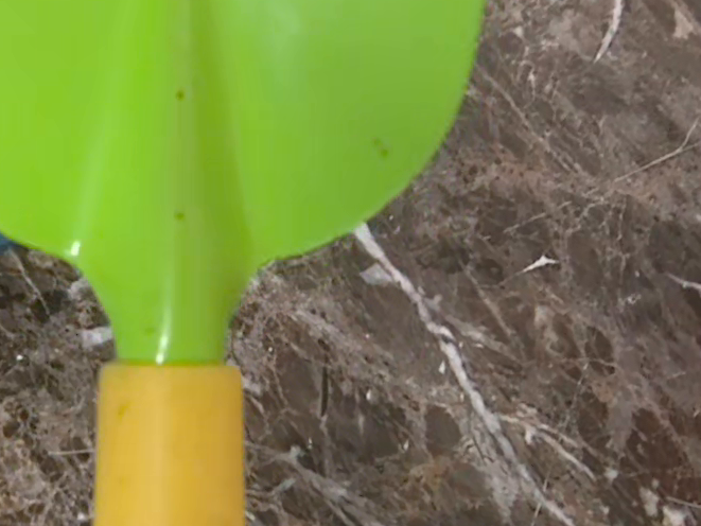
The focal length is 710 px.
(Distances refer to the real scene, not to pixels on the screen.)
Operator: Determine the distance from pixel (194,275) to pixel (654,87).
Robot: 35.2 cm.
Operator: Depth-wise, pixel (7,509) or pixel (260,481): which comes first?
Robot: Pixel (7,509).
Operator: Report the point-to-point distance between pixel (109,425) and pixel (7,509).
Robot: 15.5 cm.
Operator: What is the distance between the camera and pixel (194,275)?
Robot: 8.0 cm.
Operator: Estimate the camera's range to pixel (501,32).
Robot: 35.0 cm.
Operator: From where this photo was taken, how far away is pixel (169,329)?
Robot: 7.8 cm.
Operator: Camera-wise, pixel (654,87) or pixel (109,425), which is closer?
Robot: Pixel (109,425).
Operator: How far is pixel (260,481) to pixel (169,329)?
Robot: 17.7 cm.
